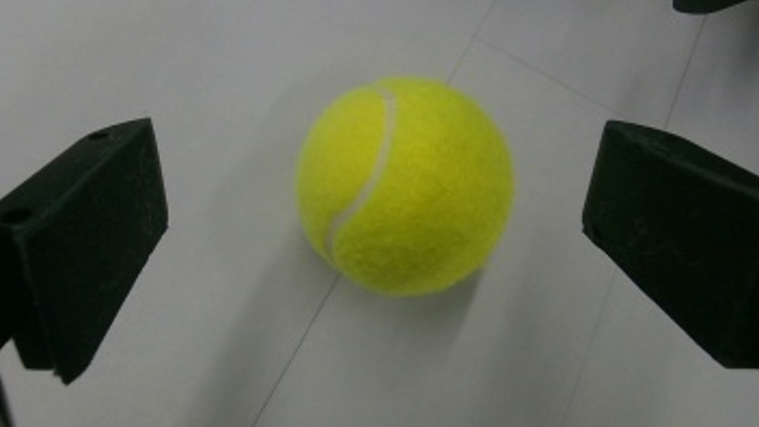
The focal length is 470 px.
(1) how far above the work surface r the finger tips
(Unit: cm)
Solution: 7.2 cm.
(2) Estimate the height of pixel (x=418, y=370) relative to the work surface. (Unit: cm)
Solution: 0.0 cm.
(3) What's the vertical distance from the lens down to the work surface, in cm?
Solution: 17.1 cm.
